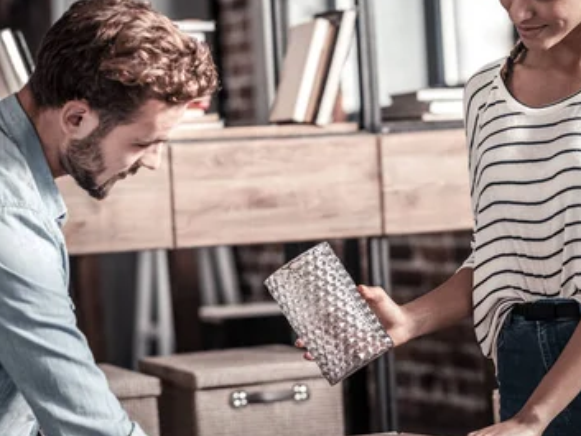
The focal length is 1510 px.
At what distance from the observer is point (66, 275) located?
1574mm

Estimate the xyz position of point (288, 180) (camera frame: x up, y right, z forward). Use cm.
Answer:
(9, 0, 341)

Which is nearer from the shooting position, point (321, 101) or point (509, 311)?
point (509, 311)

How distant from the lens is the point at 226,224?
3.38m

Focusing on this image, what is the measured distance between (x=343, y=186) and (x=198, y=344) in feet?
2.99

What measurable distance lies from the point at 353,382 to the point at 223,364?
0.38 m

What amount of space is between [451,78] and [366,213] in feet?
5.90

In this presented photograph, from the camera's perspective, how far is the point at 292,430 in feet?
11.1

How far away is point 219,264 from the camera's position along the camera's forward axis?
5.82 metres

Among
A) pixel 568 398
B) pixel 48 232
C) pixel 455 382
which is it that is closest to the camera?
pixel 48 232

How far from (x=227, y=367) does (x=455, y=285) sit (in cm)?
131

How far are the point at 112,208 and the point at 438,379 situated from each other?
2132 mm

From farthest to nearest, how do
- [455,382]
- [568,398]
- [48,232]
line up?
[455,382], [568,398], [48,232]

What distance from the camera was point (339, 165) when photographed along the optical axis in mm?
3449

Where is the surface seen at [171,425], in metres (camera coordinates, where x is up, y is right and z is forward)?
(-0.46, -0.27, 3.40)

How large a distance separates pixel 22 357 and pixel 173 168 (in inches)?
74.3

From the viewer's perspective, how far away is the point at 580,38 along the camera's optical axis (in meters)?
1.94

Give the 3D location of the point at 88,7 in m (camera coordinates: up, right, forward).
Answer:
(0.22, -0.22, 1.61)

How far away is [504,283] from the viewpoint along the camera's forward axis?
6.45 feet

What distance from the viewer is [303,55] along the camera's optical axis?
351cm

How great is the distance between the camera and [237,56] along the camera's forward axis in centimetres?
579

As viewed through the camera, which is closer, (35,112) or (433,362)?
(35,112)

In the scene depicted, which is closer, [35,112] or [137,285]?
[35,112]
